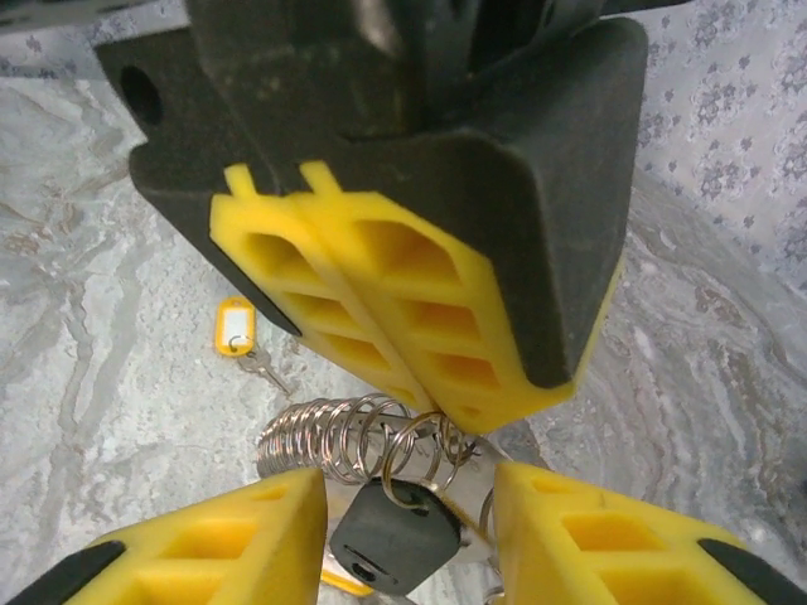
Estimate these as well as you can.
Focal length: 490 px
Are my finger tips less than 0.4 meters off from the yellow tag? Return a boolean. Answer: true
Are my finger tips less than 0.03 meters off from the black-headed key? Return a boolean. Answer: true
